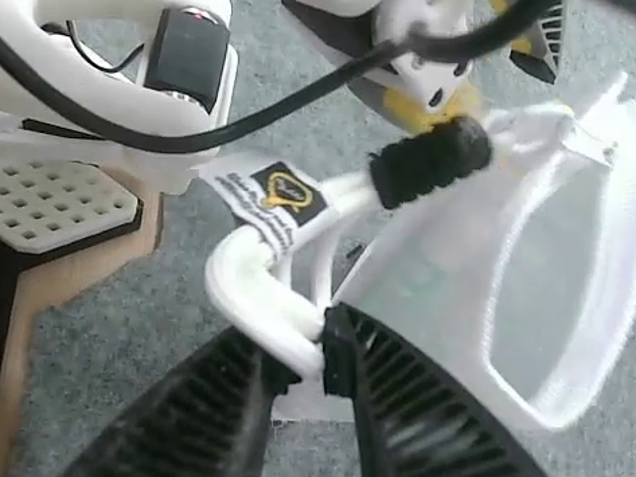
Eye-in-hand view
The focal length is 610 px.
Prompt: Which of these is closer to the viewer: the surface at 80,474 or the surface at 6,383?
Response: the surface at 80,474

